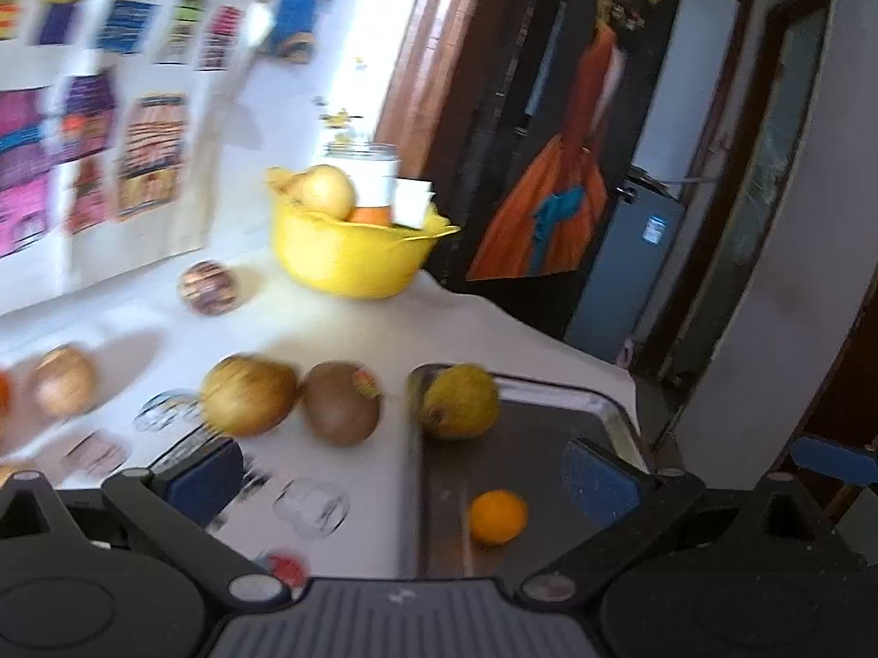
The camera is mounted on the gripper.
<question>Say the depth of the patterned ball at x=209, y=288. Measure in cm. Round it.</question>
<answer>It's roughly 41 cm from the lens.</answer>
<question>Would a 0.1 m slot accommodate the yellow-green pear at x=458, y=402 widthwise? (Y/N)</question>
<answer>Y</answer>
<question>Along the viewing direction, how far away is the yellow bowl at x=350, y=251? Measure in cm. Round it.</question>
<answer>Estimated at 48 cm.</answer>
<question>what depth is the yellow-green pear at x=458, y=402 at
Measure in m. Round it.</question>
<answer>About 0.35 m from the camera.</answer>
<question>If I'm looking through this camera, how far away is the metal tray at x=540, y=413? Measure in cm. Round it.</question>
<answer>The depth is 43 cm.</answer>
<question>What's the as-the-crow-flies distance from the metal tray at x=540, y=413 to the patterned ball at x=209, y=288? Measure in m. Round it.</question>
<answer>I get 0.31 m.</answer>
